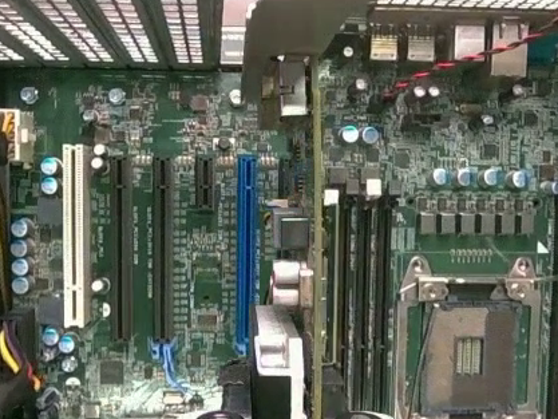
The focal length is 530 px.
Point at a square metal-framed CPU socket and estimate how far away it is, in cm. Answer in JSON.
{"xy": [471, 350], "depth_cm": 27.1}
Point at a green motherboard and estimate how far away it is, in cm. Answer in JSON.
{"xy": [181, 283], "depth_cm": 26.2}
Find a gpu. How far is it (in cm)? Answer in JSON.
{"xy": [284, 376], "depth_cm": 12.5}
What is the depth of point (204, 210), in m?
0.259
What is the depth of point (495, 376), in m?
0.272
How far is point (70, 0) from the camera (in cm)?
16.7
